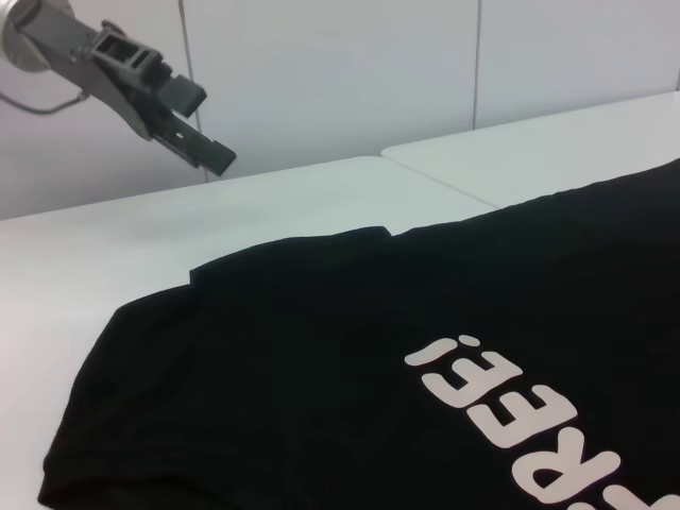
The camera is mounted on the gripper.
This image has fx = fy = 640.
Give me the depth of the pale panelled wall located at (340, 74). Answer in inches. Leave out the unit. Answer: 31.3
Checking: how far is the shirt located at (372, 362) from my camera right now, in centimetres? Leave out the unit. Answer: 39.9
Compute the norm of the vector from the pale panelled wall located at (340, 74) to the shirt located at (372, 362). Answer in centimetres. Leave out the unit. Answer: 49.0
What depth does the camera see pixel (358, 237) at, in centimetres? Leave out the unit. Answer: 56.5
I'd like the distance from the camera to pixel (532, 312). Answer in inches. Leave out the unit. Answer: 17.4
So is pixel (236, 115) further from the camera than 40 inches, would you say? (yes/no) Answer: No
